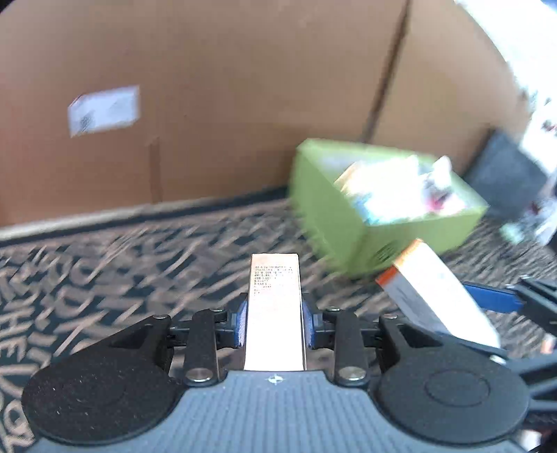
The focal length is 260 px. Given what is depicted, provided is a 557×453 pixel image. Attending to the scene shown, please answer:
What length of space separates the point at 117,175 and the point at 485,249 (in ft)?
2.327

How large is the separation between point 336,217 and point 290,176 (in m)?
0.135

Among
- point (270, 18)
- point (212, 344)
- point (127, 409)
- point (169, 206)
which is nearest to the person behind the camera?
point (127, 409)

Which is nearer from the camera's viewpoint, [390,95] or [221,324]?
[221,324]

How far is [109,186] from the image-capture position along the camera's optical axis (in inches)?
10.84

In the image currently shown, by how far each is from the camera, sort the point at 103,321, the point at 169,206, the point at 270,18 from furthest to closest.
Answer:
1. the point at 169,206
2. the point at 270,18
3. the point at 103,321

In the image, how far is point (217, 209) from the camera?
33.6 cm

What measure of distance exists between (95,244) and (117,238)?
2.9 centimetres

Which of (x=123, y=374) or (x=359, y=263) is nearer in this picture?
(x=123, y=374)

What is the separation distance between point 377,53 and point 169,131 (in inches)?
12.52

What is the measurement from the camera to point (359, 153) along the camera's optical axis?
14.55 inches

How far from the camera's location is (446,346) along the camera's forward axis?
0.214 feet

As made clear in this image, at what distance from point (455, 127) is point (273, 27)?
1.682 feet

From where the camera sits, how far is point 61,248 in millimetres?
234

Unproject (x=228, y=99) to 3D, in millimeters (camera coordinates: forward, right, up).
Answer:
(275, -59, 163)

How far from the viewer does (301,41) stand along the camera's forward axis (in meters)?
0.255

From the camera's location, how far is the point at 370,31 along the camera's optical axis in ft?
0.882

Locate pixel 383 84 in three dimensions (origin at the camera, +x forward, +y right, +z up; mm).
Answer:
(339, 168, 243)

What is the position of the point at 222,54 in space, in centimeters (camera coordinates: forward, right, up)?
(23.3, -6.3, 20.5)

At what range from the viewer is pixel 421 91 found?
379 millimetres

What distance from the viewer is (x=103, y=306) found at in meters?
0.205

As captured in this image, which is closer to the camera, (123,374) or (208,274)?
(123,374)

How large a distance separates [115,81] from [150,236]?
18.6cm
